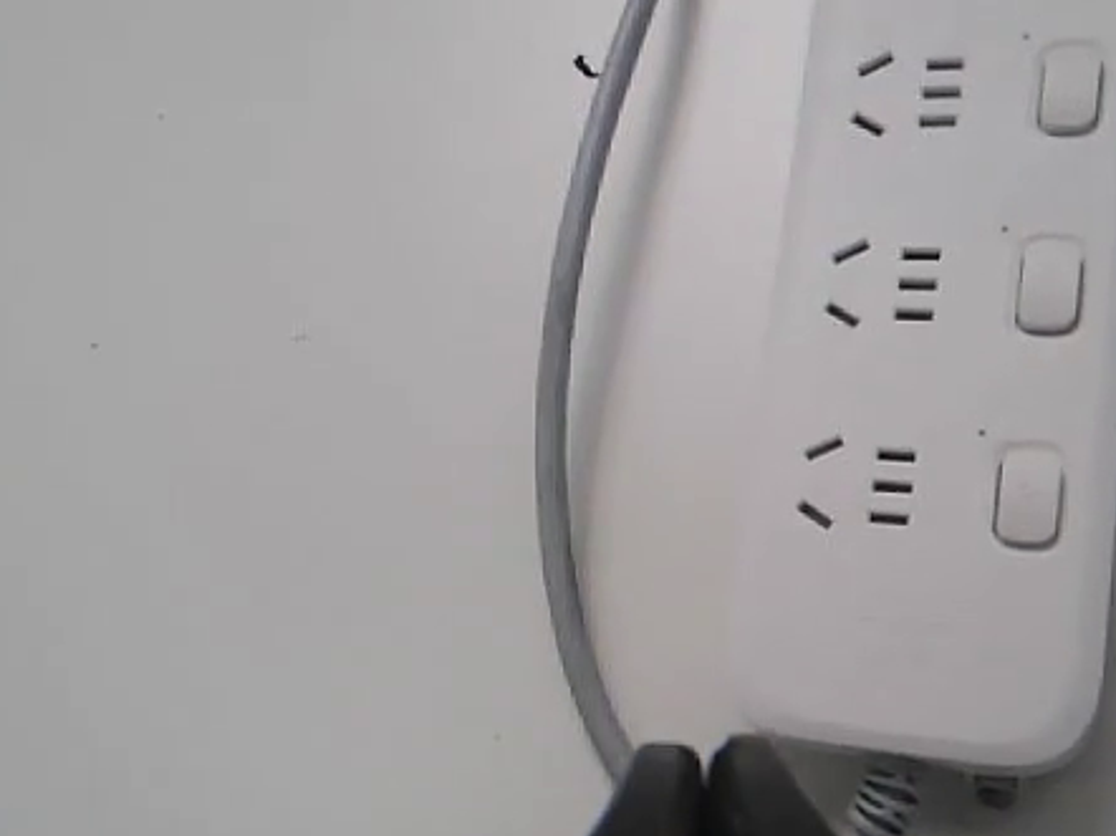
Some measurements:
(1) Length of the switch at pixel x=1028, y=519? (Unit: cm) Just the number.
Solution: 1.9
(2) Hey, how wide's the switch at pixel x=1028, y=519? (Unit: cm) Just the number.
Solution: 1.1
